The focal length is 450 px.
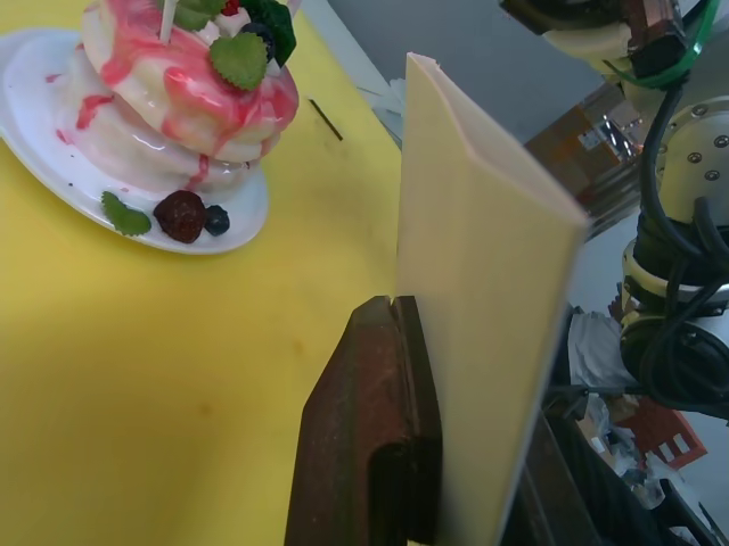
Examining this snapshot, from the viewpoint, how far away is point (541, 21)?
0.577ft

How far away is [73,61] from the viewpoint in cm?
16.0

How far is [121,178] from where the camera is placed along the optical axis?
165 mm

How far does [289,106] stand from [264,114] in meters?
0.022

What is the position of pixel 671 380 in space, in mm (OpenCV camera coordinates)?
(188, 65, 276)

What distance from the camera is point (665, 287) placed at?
0.844 feet

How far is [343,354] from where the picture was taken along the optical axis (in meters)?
0.071

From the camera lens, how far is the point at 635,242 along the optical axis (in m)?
0.270

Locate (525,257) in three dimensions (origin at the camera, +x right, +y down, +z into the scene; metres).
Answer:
(0.015, -0.002, 0.042)

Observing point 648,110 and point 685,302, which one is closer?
point 648,110

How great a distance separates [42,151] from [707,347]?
34.3 cm

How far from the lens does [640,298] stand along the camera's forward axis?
0.275m

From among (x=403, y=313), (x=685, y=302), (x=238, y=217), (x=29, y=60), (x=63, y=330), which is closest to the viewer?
(x=403, y=313)

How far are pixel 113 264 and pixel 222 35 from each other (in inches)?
3.61

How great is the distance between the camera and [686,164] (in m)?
0.215

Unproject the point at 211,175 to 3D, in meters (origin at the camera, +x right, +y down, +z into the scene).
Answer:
(-0.062, -0.040, 0.181)

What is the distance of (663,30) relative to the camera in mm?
162

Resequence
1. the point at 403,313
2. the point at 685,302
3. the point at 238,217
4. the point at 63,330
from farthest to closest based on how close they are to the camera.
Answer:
the point at 685,302 > the point at 238,217 > the point at 63,330 > the point at 403,313

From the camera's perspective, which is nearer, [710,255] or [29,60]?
[29,60]

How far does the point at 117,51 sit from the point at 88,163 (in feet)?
0.131

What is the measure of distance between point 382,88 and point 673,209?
1.661ft

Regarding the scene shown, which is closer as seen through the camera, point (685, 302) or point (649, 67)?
point (649, 67)

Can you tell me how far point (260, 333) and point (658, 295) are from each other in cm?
22.9
